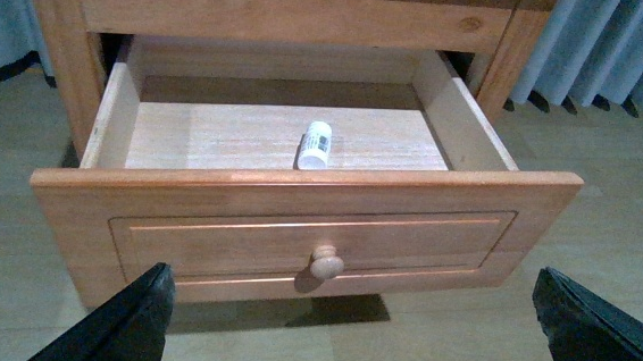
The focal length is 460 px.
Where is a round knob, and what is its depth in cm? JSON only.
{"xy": [328, 266], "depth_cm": 32.8}
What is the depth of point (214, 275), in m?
0.35
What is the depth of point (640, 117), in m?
1.25
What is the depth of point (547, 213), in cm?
35.3
